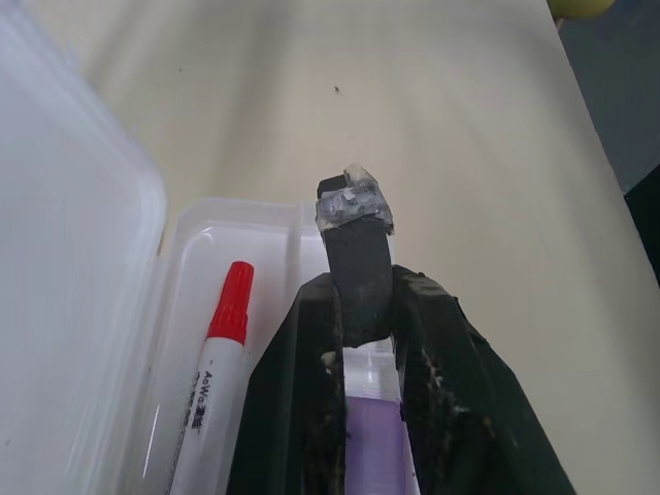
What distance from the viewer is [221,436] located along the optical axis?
0.122 m

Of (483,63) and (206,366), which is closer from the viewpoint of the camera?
(206,366)

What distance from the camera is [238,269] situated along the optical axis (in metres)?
0.153

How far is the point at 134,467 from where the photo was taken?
122 millimetres

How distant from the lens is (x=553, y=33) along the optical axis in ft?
1.012

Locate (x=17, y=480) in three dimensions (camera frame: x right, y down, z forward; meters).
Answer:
(-0.088, 0.065, 0.115)

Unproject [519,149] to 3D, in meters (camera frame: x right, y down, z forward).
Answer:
(0.108, -0.058, 0.231)

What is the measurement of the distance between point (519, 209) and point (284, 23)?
18.7 centimetres

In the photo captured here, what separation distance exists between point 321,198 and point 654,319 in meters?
0.179

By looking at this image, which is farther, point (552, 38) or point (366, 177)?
point (552, 38)

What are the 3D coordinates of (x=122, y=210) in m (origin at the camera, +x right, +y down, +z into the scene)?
(-0.085, -0.017, 0.167)

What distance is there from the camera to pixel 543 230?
20.0 cm

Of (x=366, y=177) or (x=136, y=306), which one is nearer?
(x=366, y=177)

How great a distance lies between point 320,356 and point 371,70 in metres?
0.223

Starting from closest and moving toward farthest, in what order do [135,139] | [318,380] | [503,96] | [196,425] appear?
[318,380]
[196,425]
[135,139]
[503,96]

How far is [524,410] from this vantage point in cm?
6.0

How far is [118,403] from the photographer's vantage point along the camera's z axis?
0.130 m

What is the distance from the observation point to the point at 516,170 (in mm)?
220

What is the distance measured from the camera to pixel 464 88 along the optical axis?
0.253 metres

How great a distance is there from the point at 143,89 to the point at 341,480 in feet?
0.696

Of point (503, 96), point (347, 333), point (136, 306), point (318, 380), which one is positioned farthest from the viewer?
point (503, 96)

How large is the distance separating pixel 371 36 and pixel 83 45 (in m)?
0.172

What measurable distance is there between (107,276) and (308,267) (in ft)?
0.248
